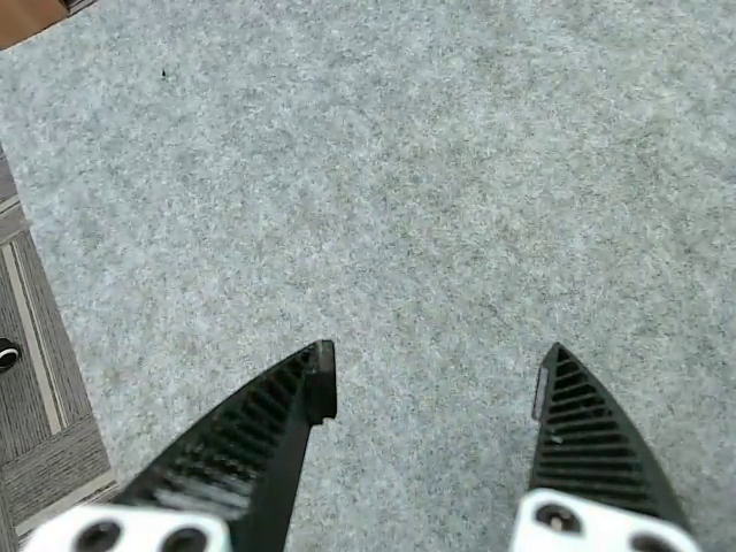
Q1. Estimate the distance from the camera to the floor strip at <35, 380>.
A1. about 124.0 cm

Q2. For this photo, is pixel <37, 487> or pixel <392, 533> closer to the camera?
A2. pixel <392, 533>

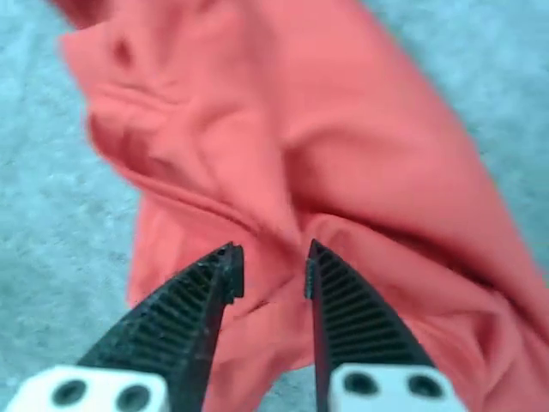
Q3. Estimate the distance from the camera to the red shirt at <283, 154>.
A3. about 15.6 cm

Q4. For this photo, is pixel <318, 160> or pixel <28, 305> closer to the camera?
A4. pixel <318, 160>

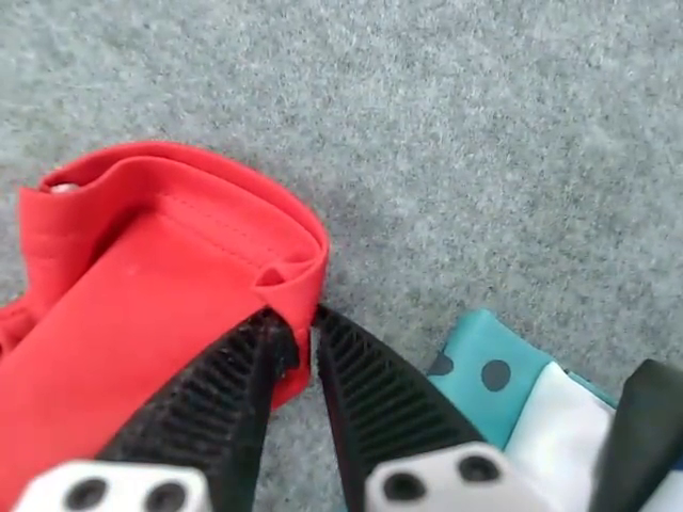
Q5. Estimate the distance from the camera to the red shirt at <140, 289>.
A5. about 13.1 cm

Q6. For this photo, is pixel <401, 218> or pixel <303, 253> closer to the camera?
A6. pixel <303, 253>

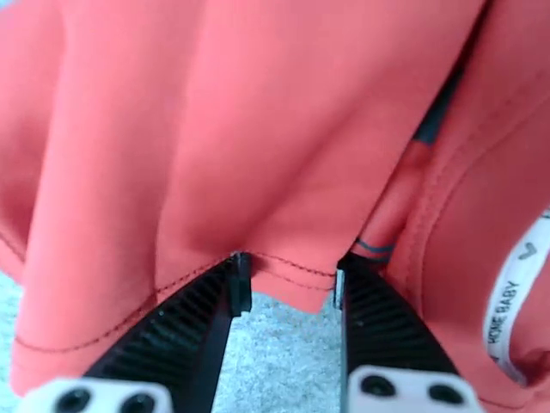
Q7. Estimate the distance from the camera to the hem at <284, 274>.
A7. about 12.0 cm

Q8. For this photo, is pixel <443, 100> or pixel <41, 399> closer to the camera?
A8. pixel <41, 399>

